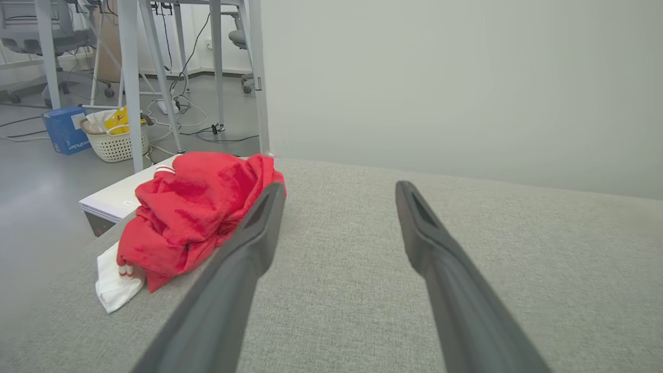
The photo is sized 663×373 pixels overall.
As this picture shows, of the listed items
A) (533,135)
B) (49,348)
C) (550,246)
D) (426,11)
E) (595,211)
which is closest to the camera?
(49,348)

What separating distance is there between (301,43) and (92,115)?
4.190 feet

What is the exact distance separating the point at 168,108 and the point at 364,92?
41.39 inches

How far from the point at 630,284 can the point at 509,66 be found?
0.462 meters

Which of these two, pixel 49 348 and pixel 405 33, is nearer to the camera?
pixel 49 348

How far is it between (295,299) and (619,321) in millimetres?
288

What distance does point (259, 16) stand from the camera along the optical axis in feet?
2.014

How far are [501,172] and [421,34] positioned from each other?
386 mm

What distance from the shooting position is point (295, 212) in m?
0.357

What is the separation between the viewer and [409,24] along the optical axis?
56.0cm

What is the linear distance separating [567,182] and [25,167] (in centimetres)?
207.9

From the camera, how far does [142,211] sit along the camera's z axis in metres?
0.298

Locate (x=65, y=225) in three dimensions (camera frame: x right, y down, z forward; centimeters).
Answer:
(-88.6, 13.1, 88.5)

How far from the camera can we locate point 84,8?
1773 mm

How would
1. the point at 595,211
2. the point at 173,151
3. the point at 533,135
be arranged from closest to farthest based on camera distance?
1. the point at 595,211
2. the point at 533,135
3. the point at 173,151

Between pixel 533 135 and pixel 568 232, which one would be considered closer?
pixel 568 232

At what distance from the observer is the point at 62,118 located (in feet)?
3.992

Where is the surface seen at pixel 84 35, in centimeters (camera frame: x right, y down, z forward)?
(-178.6, -108.8, 183.6)

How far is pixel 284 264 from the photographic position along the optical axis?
0.284 metres

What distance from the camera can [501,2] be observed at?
50.8 cm

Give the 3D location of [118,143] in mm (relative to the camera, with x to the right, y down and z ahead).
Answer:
(-968, -194, 1211)

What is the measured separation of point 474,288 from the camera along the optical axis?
2.54 inches

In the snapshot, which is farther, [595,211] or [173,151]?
[173,151]
